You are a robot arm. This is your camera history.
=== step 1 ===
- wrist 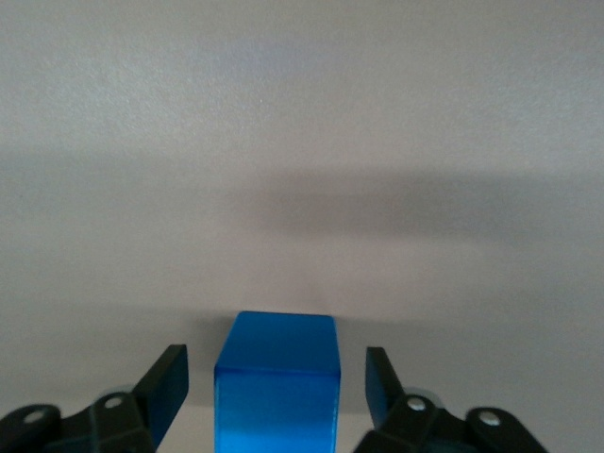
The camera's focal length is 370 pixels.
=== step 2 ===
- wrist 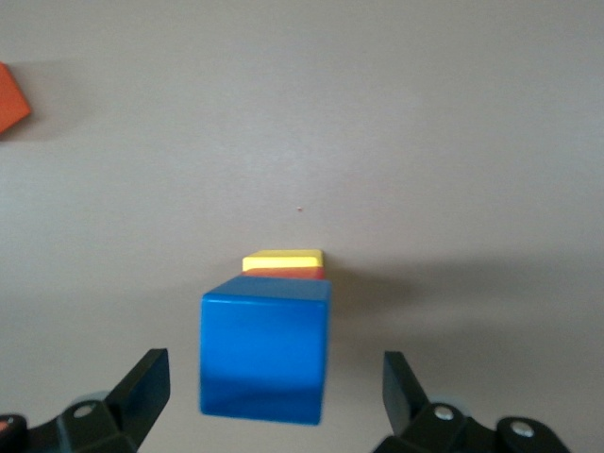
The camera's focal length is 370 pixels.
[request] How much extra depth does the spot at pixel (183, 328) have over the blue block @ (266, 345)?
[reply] 165mm.
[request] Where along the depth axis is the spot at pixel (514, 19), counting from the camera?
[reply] 262mm.
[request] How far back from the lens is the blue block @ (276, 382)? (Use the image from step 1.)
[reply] 138mm.
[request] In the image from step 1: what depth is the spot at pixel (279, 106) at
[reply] 163mm.
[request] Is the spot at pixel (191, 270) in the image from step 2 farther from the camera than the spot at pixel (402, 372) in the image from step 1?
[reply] Yes.
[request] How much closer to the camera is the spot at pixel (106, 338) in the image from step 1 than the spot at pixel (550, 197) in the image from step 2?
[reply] 76mm.
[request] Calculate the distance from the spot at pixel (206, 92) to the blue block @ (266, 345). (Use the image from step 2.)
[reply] 226mm.
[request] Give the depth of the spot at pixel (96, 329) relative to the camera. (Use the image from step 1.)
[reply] 188mm.
